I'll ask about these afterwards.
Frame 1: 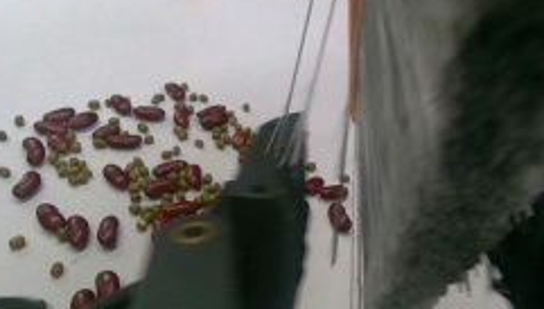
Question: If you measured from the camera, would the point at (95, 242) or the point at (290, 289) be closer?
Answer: The point at (290, 289) is nearer the lens.

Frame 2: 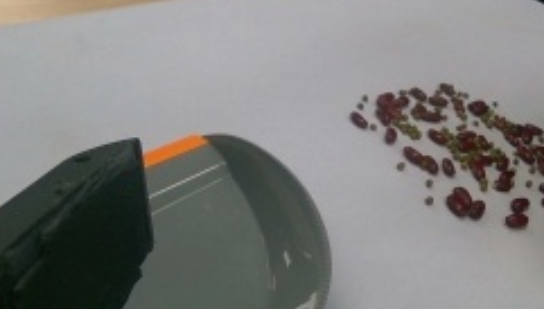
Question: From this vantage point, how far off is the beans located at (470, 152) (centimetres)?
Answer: 32.3 centimeters or so.

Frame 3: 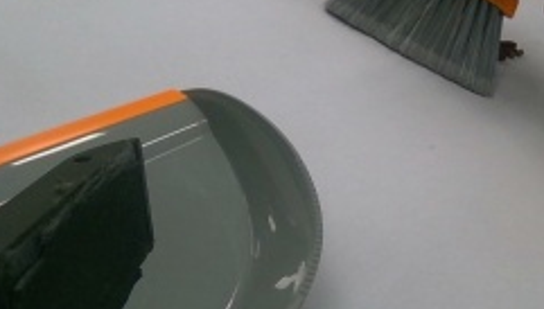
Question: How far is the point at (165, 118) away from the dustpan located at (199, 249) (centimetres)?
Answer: ~7.8 centimeters

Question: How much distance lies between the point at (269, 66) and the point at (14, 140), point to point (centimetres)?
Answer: It comes to 14.5 centimeters.

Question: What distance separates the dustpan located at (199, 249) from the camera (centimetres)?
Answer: 20.4 centimeters or so.

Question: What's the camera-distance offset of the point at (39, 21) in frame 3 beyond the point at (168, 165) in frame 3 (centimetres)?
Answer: 6.8 centimeters behind.

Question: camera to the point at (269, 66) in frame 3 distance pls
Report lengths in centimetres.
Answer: About 30.9 centimeters.

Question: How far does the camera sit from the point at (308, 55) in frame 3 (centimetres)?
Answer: 32.7 centimeters or so.

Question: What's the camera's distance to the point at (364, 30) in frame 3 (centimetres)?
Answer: I'd estimate 36.2 centimeters.

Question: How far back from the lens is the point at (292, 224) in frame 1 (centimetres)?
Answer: Estimated at 8.5 centimeters.

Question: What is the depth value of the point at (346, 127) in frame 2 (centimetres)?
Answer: Somewhere near 32.9 centimeters.

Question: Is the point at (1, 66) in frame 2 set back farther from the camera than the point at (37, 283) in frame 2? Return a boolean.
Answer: True

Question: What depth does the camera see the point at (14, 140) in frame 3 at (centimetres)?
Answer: 22.8 centimeters, roughly.

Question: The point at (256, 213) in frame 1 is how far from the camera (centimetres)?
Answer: Close to 8.2 centimeters.

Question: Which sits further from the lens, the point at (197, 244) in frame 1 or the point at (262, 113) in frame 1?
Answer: It's the point at (262, 113) in frame 1.

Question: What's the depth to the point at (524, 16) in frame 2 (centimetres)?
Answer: Looks like 55.2 centimeters.

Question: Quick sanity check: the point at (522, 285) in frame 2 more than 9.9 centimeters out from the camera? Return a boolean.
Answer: True

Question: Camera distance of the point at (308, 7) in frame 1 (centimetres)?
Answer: The depth is 40.5 centimeters.

